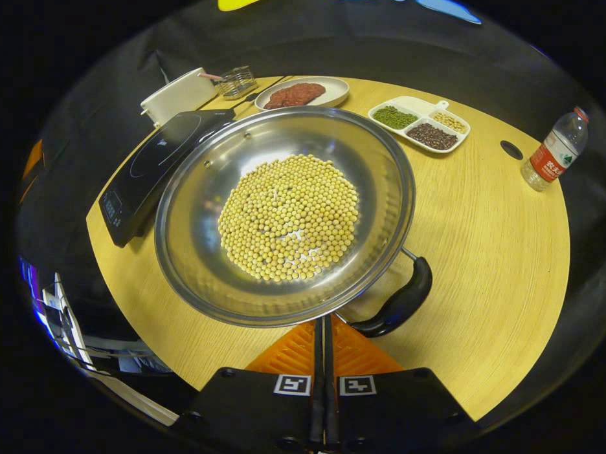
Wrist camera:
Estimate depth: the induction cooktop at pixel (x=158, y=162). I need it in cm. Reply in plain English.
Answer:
Seen from the camera, the induction cooktop at pixel (x=158, y=162) lies at a depth of 30.0 cm.
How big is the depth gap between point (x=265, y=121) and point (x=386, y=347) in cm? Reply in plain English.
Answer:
The depth gap between point (x=386, y=347) and the farther point (x=265, y=121) is 7.3 cm.
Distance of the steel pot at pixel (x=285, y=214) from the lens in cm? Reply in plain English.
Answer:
The steel pot at pixel (x=285, y=214) lies at roughly 21.9 cm from the camera.
